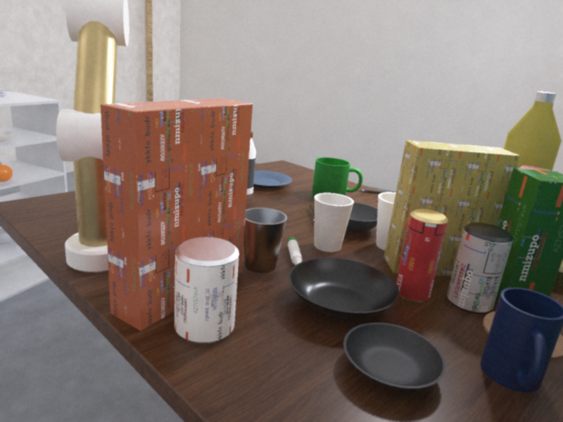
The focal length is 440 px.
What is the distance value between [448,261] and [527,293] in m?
0.221

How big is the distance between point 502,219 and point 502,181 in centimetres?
6.2

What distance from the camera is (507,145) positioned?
0.803 metres

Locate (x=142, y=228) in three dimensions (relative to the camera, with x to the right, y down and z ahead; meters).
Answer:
(-0.157, 0.019, 0.491)

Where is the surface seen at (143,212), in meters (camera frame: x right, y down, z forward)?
(-0.154, 0.002, 0.486)

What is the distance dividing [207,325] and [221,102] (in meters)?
0.290

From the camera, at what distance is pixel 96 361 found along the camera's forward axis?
1.433 meters

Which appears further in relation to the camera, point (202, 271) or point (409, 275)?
point (409, 275)

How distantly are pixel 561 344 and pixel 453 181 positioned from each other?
270mm

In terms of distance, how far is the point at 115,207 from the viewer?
49.9cm

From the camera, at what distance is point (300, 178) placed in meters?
1.252

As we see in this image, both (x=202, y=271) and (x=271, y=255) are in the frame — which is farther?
(x=271, y=255)

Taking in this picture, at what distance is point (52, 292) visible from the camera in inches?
70.55

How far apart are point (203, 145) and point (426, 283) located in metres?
0.376

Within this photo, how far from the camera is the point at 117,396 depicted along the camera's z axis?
1.304m

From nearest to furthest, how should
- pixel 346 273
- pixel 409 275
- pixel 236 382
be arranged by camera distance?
pixel 236 382, pixel 409 275, pixel 346 273

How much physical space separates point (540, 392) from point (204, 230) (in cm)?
44.5

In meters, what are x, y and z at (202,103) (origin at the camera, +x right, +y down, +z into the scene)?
(-0.101, -0.138, 0.558)

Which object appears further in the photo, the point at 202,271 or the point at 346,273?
the point at 346,273

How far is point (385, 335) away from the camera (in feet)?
1.804

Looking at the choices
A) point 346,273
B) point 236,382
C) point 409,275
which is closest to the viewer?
point 236,382

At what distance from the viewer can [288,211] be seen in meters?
0.986

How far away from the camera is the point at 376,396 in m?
0.465
